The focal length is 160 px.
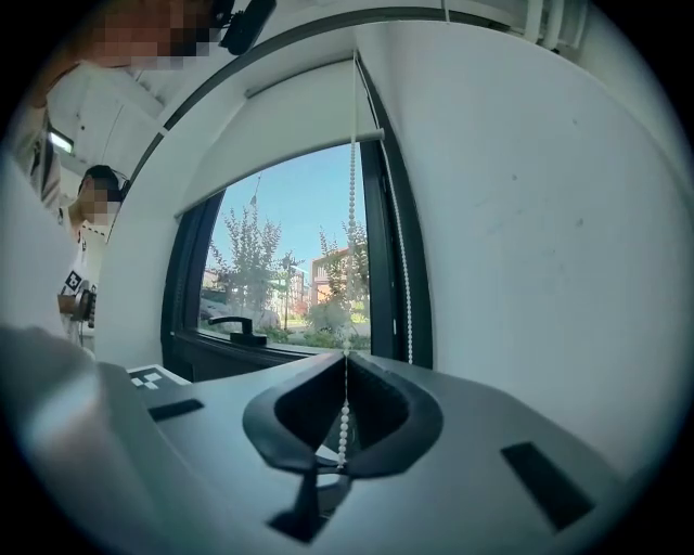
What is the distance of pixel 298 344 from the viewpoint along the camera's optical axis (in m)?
0.345

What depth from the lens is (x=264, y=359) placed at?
0.921 feet

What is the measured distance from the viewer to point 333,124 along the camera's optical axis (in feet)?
1.010

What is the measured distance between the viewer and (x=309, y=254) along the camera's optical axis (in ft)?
1.233

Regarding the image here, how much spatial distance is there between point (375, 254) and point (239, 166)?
44.5 cm

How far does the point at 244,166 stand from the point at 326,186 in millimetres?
235

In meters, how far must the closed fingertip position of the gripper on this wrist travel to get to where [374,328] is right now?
0.151

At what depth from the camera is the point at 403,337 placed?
0.779ft

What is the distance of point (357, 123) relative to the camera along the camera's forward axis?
0.947 feet

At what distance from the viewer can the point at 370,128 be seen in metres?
0.274

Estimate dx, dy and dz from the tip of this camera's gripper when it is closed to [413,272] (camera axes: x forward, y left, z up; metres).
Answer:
(0.111, -0.098, 0.057)

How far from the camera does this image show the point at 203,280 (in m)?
0.452

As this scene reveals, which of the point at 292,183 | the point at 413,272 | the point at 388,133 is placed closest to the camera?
the point at 413,272

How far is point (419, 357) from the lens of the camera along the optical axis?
0.190 metres

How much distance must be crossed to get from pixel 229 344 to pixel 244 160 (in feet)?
1.588

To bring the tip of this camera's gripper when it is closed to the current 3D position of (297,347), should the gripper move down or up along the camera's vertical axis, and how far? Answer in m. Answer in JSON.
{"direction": "down", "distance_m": 0.103}

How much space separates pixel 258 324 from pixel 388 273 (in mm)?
338

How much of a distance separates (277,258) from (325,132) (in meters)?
0.325

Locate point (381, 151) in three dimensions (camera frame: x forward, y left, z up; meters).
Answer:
(0.319, -0.076, 0.286)

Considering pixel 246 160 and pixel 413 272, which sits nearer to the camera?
pixel 413 272

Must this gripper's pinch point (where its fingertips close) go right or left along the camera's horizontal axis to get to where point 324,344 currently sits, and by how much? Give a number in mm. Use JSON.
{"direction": "left", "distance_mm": 43}

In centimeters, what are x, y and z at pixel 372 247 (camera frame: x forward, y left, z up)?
(27.9, -4.2, 4.9)

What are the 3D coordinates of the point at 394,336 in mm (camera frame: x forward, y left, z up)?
(238, -71, -93)

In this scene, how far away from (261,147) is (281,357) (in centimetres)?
52.0

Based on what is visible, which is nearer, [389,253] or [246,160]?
[389,253]

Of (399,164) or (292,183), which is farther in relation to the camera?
(292,183)

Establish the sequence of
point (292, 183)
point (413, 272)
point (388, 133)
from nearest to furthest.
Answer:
point (413, 272), point (388, 133), point (292, 183)
